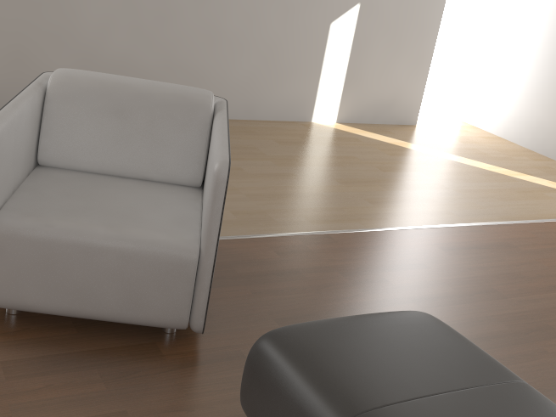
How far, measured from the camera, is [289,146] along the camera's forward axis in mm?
5060

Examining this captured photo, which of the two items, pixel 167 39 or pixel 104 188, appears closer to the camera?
pixel 104 188

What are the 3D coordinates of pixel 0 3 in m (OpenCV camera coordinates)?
(-1.65, -1.22, 4.40)

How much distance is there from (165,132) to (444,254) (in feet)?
5.24

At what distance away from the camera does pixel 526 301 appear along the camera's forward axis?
3.36 metres

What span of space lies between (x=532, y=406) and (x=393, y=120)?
178 inches

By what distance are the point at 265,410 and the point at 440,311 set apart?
1342mm

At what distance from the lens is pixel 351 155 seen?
16.8 ft

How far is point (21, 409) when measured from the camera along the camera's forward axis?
206 centimetres

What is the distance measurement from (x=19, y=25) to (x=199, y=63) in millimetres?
1243

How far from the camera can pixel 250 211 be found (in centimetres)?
379

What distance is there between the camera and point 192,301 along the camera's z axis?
97.3 inches

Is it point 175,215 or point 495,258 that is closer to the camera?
point 175,215

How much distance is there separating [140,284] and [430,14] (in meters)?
4.36

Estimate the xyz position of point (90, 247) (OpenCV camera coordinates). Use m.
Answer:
(-0.58, 0.12, 2.33)

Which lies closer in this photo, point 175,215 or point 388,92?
point 175,215

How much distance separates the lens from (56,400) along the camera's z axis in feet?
6.99

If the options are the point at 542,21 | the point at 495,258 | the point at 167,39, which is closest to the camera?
the point at 495,258

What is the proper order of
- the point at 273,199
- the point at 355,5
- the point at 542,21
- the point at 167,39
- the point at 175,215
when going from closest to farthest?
1. the point at 175,215
2. the point at 273,199
3. the point at 167,39
4. the point at 355,5
5. the point at 542,21

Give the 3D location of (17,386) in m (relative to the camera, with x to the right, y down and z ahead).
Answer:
(-0.75, 0.51, 2.15)

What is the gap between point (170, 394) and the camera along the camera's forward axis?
2.25 metres

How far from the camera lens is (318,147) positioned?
517 cm

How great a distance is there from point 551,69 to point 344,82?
66.0 inches
